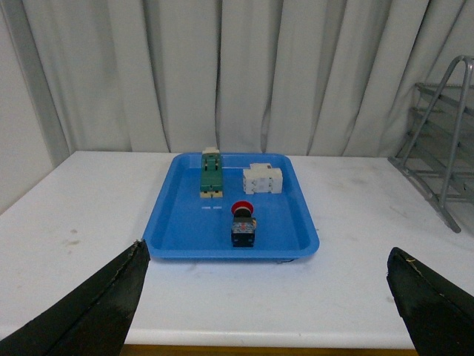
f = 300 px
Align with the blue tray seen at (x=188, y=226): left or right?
Left.
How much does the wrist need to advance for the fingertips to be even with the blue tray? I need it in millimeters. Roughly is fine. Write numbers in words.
Three hundred thirty-two millimetres.
